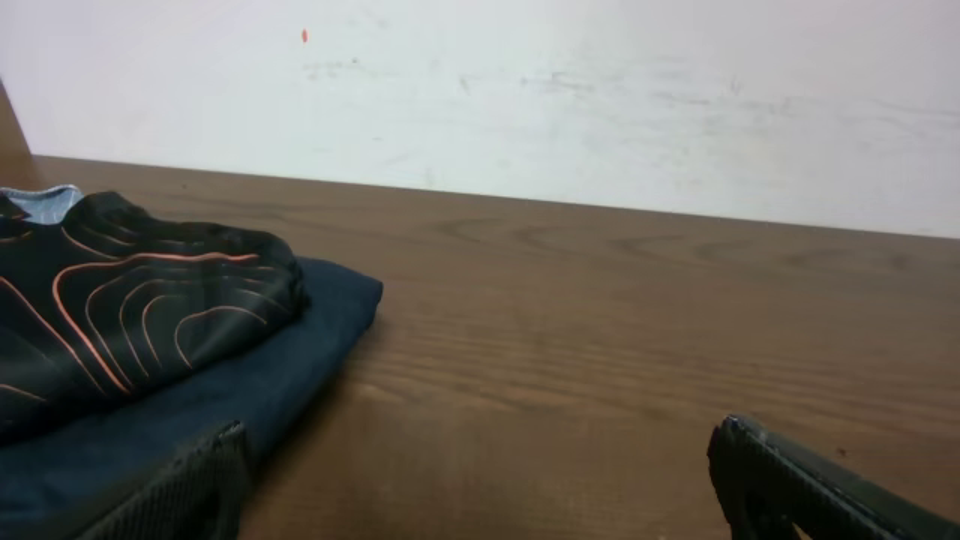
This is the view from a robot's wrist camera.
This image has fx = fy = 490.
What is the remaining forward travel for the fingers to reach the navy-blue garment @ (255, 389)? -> roughly 4.3 inches
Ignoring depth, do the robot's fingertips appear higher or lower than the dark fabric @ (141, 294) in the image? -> lower
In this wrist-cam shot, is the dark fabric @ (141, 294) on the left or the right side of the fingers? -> left
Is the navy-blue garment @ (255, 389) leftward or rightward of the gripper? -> left
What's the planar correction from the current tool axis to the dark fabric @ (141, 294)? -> left 6.3 inches, down 1.4 inches
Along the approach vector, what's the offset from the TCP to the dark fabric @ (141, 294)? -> roughly 5.0 inches
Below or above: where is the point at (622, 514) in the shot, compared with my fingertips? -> below
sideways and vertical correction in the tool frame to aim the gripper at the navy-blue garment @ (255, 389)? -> left 4.2 inches, down 3.1 inches
